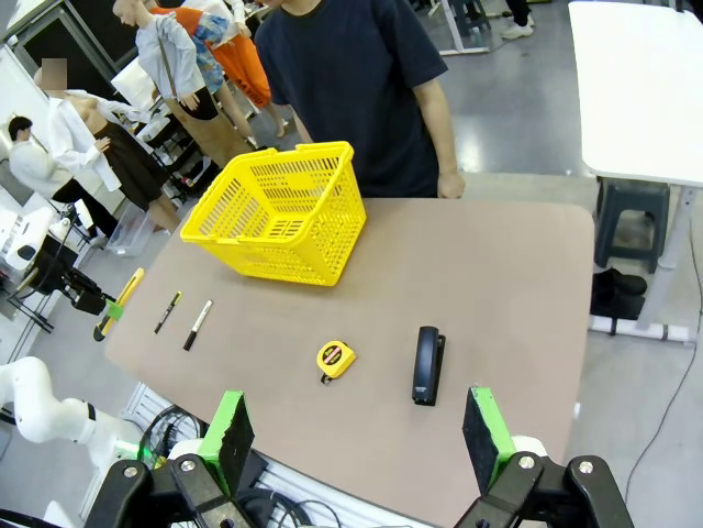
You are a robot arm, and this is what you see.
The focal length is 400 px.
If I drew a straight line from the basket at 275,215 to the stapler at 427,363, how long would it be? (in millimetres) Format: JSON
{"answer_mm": 599}
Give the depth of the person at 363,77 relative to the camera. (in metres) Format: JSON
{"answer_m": 0.823}
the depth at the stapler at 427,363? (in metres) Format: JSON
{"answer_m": 0.576}
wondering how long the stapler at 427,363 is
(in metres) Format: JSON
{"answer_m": 0.120}
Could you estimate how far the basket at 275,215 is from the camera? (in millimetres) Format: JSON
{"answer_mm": 1003}
